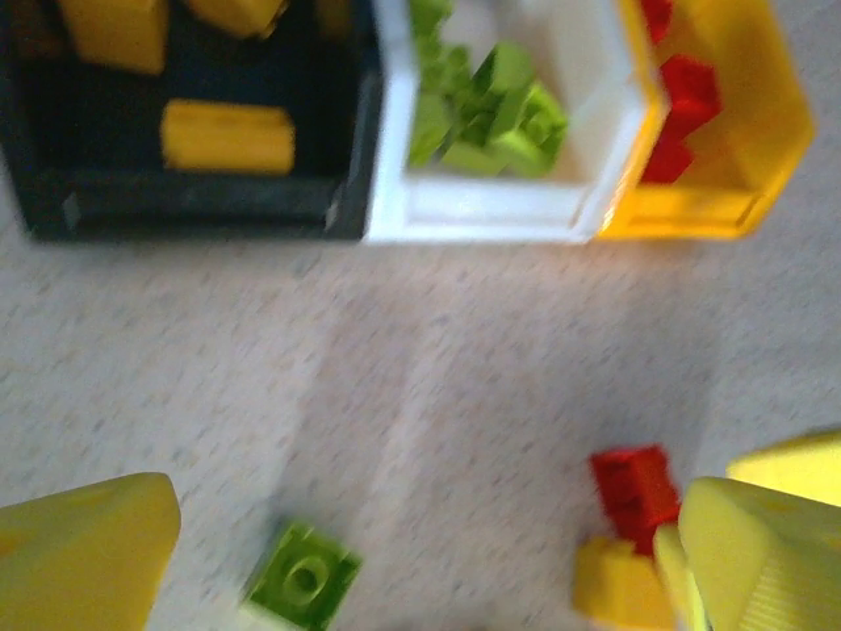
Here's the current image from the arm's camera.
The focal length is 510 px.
### Should a stitched panorama frame go on the right or left edge to reveal more space on the lime green lego near (298, 590)'s side of the gripper?
1. right
2. left
2

### If you read the photo like a line of Hebrew text, does the white bin near (576, 40) come after or before the middle?
1. before
2. after
1

